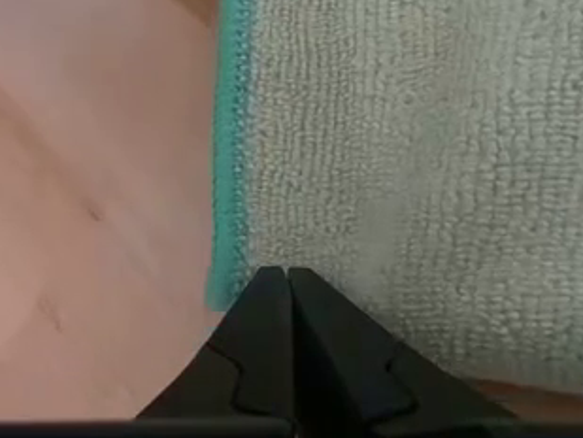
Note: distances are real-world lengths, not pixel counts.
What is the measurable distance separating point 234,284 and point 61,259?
44 mm

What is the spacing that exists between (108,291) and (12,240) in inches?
1.27

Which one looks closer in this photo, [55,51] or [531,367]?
[531,367]

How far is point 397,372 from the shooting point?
0.232 ft

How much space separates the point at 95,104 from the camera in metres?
0.139

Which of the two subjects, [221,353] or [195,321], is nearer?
[221,353]

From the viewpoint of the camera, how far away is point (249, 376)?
6.8 centimetres

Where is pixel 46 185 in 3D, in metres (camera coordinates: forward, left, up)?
(0.141, 0.058, 0.008)

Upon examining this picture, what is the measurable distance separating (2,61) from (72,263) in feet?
0.198

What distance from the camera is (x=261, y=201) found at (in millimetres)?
122

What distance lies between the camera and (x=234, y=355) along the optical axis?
0.239 feet

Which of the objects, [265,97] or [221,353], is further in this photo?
[265,97]

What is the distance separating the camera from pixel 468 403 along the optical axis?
0.214ft

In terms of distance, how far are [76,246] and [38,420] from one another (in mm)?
39

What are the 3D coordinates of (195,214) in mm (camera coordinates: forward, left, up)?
(125, 20, 1)

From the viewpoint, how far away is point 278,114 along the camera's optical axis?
0.123 metres

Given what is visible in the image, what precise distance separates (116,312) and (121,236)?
0.016m

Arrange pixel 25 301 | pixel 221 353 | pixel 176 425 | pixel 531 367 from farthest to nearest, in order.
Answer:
1. pixel 25 301
2. pixel 531 367
3. pixel 221 353
4. pixel 176 425

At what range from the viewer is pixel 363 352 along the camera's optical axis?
0.076m

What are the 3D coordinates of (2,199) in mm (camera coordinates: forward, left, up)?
(146, 71, 5)

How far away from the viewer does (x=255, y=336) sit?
3.09 inches

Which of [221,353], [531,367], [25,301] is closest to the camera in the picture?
[221,353]
